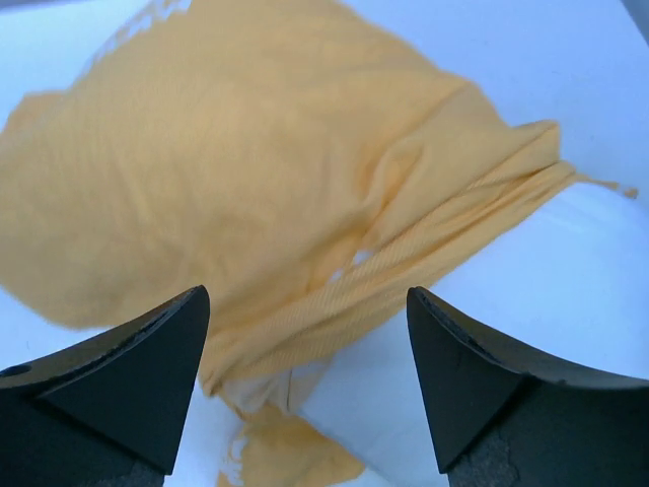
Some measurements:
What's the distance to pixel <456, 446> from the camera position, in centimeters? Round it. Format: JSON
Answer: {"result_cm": 10}
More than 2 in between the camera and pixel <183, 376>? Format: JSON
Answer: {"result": true}
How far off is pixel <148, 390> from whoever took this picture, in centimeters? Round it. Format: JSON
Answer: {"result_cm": 10}
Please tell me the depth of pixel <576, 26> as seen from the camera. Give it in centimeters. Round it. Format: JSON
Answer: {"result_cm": 57}
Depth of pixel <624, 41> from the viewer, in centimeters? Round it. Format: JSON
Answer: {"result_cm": 58}
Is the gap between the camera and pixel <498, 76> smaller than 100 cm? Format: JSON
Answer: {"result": true}
